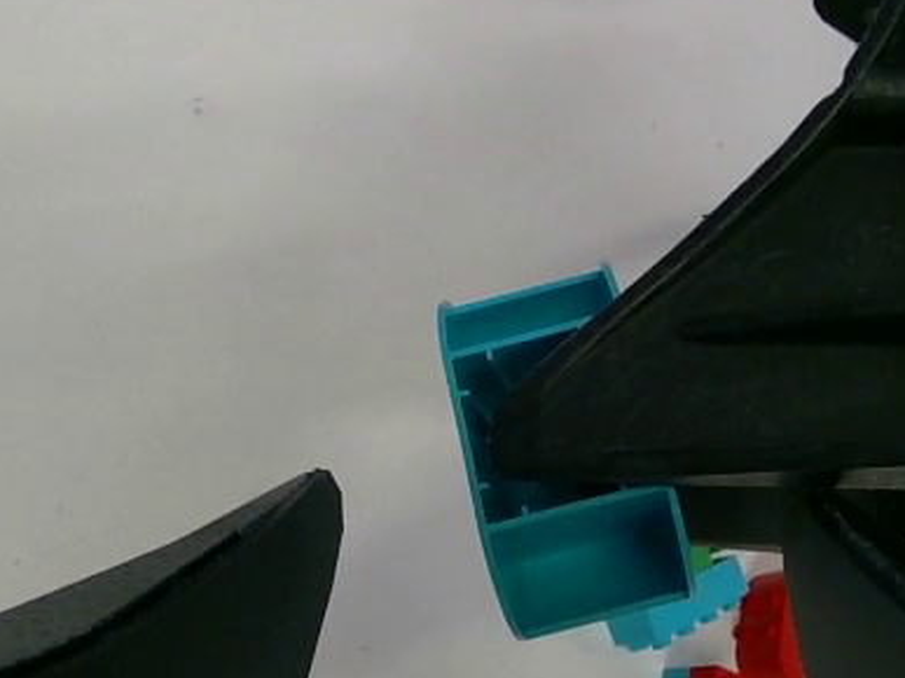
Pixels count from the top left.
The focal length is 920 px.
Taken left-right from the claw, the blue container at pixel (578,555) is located 0.004 m right.
